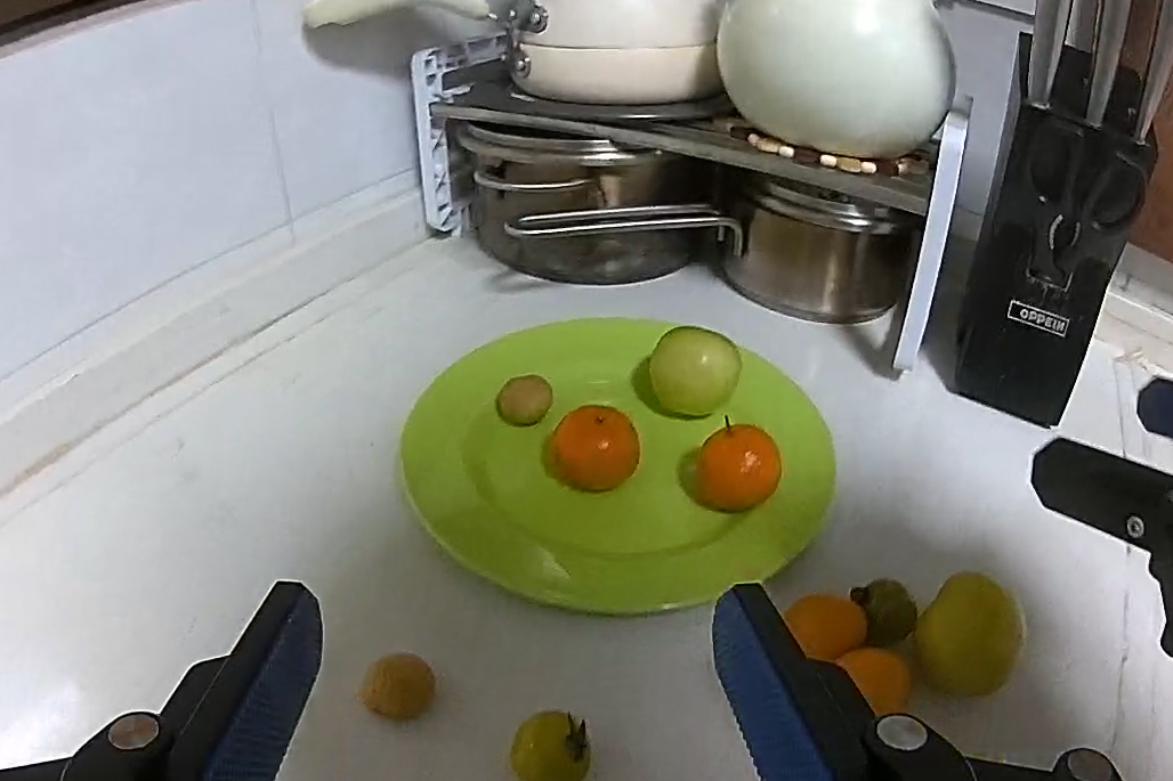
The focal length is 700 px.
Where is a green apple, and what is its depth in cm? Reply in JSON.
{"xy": [694, 372], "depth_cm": 35.9}
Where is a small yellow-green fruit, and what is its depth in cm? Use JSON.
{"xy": [549, 751], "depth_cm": 21.6}
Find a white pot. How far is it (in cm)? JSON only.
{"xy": [834, 62], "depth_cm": 32.5}
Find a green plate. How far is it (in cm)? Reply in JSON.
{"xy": [441, 489], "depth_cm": 33.1}
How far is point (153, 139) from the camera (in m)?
0.38
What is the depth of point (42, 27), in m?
0.33
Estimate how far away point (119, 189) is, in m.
0.38
